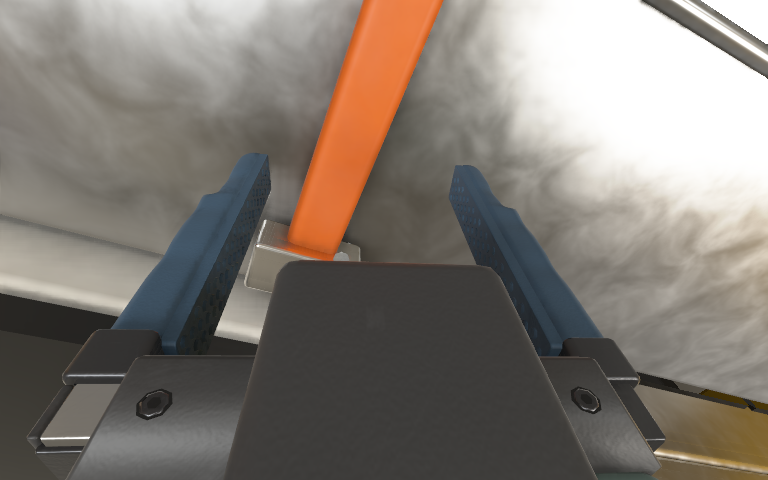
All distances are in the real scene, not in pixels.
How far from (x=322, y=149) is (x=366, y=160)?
3.2 centimetres

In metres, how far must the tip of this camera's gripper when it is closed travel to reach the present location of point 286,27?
0.156

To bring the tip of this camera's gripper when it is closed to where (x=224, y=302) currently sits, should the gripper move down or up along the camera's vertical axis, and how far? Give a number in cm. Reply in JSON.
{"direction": "down", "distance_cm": 4.6}

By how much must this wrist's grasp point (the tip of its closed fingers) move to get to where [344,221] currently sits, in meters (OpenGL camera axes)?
(-0.023, -0.013, -0.134)

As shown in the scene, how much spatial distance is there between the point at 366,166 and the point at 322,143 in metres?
0.035

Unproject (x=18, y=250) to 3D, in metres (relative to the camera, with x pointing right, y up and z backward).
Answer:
(-0.301, -0.009, -0.306)

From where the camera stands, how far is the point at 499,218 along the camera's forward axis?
0.128m

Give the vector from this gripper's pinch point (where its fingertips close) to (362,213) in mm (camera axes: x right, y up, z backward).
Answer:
(-10, -4, -176)

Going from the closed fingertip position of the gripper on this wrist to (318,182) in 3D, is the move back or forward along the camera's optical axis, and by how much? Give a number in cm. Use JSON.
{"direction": "forward", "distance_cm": 11.1}

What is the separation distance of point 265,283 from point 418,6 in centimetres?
23.2

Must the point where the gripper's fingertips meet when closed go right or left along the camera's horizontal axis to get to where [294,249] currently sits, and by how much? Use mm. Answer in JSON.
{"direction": "left", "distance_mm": 64}

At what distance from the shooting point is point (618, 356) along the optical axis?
81mm

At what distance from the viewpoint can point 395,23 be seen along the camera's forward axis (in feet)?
0.724

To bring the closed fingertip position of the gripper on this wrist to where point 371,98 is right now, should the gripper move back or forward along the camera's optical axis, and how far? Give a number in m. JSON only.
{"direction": "forward", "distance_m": 0.079}

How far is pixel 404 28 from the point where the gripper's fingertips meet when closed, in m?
0.116

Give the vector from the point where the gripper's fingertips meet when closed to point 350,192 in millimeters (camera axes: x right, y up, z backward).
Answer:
(-16, 8, -118)

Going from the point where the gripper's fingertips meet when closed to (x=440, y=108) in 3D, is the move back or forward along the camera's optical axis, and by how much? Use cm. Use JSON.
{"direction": "forward", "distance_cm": 12.5}

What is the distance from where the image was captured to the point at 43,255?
31.2 cm

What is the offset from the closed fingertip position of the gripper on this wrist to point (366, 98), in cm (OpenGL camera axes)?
(-0.2, 6.5, -7.9)

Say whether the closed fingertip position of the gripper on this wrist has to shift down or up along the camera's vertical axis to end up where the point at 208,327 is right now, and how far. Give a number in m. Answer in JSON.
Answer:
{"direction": "down", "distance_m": 0.050}
